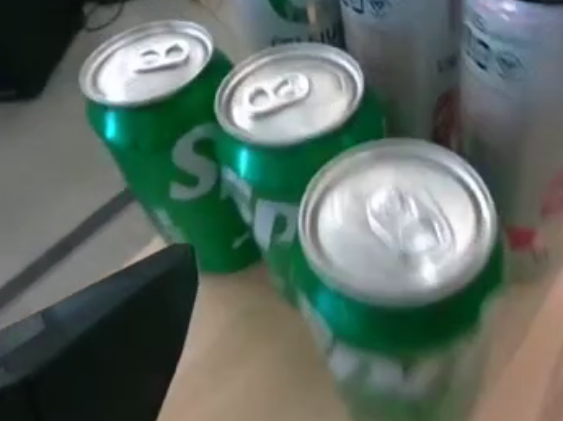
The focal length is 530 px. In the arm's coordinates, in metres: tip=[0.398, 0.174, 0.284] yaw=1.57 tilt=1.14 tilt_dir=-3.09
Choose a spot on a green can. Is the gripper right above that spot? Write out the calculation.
Green can: at (154, 74)
Where the gripper would land: (394, 354)
Error right in the image: about -0.085 m
Error up in the image: about 0.109 m
Image right, in the arm's axes = (cos(yaw), sin(yaw)) = (cos(1.57), sin(1.57)) = (0.001, 1.000)
Image up, in the arm's axes = (-sin(yaw), cos(yaw)) = (-1.000, 0.001)
Move = error right * image right + error up * image up = -0.085 * (0.001, 1.000) + 0.109 * (-1.000, 0.001) = (-0.109, -0.085) m
New position = tip + move = (0.398, 0.174) + (-0.109, -0.085) = (0.289, 0.089) m
Distance to move = sqrt((-0.109)^2 + (-0.085)^2) = 0.138 m
Lined up (within 0.02 m)? 0.138 >= 0.02, so no
